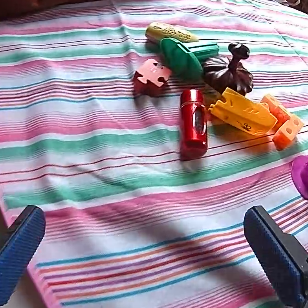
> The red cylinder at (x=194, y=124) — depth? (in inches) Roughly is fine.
8
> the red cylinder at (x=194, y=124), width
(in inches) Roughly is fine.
1
